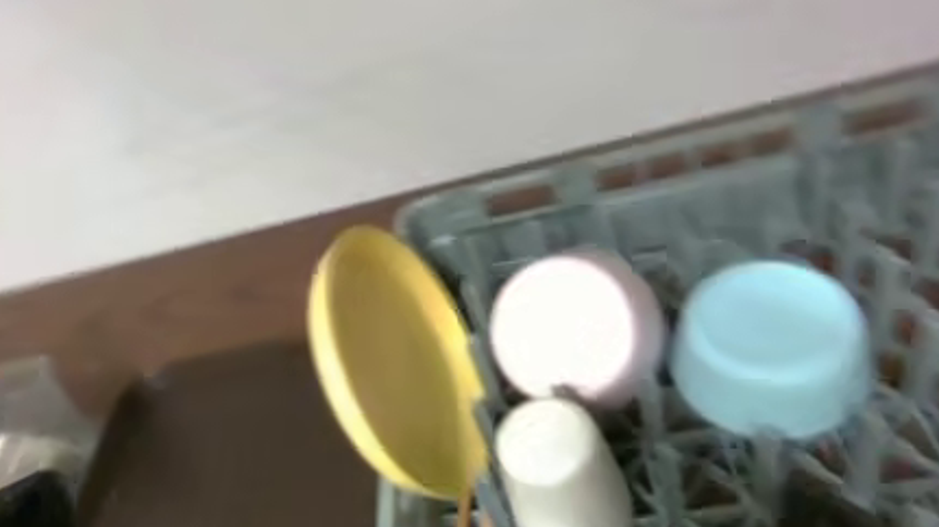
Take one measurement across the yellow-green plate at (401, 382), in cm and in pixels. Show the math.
Real size ~ 17.7 cm
Edges: (357, 227), (431, 496)
Size in the image = sqrt((431 - 357)**2 + (496 - 227)**2) = 279 px
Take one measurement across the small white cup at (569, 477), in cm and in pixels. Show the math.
Real size ~ 6.3 cm
Edges: (509, 494), (616, 464)
Size in the image = sqrt((616 - 509)**2 + (494 - 464)**2) = 111 px
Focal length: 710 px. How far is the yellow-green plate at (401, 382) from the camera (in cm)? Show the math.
Distance = focal length * real size / size in the image = 710 * 17.7 / 279 = 45.0 cm
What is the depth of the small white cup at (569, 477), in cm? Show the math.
Distance = focal length * real size / size in the image = 710 * 6.3 / 111 = 40.3 cm
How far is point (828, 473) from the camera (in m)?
0.425
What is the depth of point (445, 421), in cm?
48.5
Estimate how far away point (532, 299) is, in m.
0.475
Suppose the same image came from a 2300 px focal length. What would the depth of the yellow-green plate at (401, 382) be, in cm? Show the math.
Distance = focal length * real size / size in the image = 2300 * 17.7 / 279 = 145.9 cm
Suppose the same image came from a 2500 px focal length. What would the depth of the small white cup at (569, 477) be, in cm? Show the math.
Distance = focal length * real size / size in the image = 2500 * 6.3 / 111 = 141.9 cm
